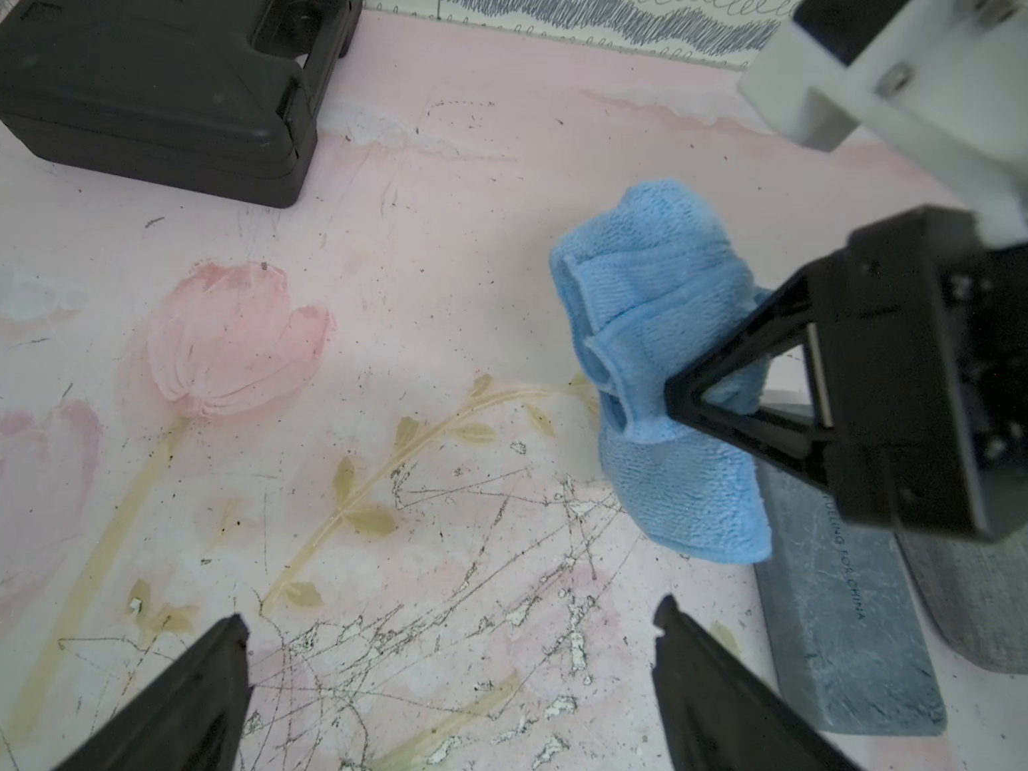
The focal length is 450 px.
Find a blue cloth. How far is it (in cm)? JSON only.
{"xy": [655, 287], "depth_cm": 19.0}
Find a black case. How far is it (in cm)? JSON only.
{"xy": [171, 92], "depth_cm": 27.0}
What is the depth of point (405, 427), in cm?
27.8
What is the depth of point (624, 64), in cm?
43.4
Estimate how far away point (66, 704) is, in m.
0.212
